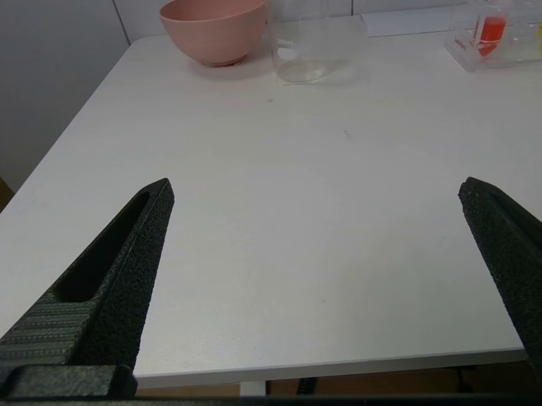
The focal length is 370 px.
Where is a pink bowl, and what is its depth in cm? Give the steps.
Pixel: (215, 27)
Opposite edges: (167, 33), (262, 33)
Span in pixels = 262 - 167 = 95 px
True span ~ 12.4 cm
Distance from the camera = focal length * true span / span in pixels = 370 * 12.4 / 95 = 48.3 cm
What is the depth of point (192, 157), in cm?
36.1
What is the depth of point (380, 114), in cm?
38.4
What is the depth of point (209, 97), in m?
0.443
